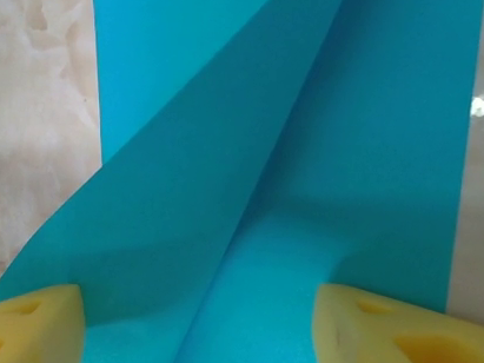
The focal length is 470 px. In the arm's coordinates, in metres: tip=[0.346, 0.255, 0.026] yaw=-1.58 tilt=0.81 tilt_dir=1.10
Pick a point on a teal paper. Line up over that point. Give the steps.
Teal paper: pixel (143, 235)
Going straight down, the gripper lands at: (242, 284)
Gap right in the picture ≈ -0.005 m
Gap up in the picture ≈ 0.016 m
Picture right, in the arm's axes = (cos(yaw), sin(yaw)) = (cos(-1.58), sin(-1.58)) = (-0.009, -1.000)
Picture up, in the arm's axes = (-sin(yaw), cos(yaw)) = (1.000, -0.009)
Move = gap right * picture right + gap up * picture up = -0.005 * (-0.009, -1.000) + 0.016 * (1.000, -0.009) = (0.016, 0.005) m
Target = tip + move = (0.346, 0.255) + (0.016, 0.005) = (0.362, 0.260) m
Length of the move = sqrt(0.016^2 + 0.005^2) = 0.017 m
Lined up before moving (within 0.02 m)? 0.017 < 0.02, so yes
